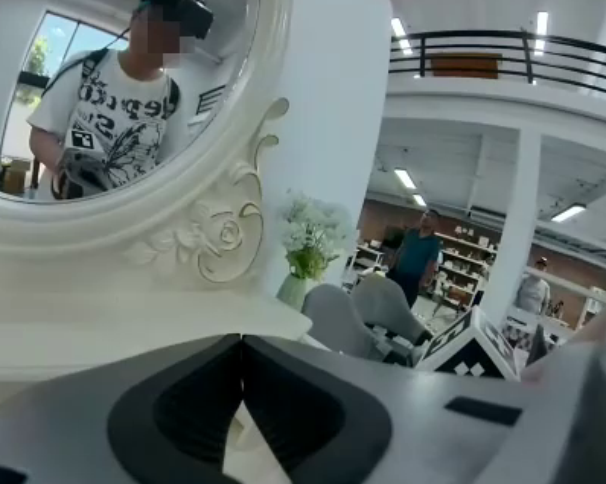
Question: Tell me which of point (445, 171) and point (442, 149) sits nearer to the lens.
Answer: point (442, 149)

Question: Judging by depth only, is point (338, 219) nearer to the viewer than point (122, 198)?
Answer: no

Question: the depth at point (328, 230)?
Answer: 0.37 metres

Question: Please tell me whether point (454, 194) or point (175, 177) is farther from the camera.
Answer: point (454, 194)

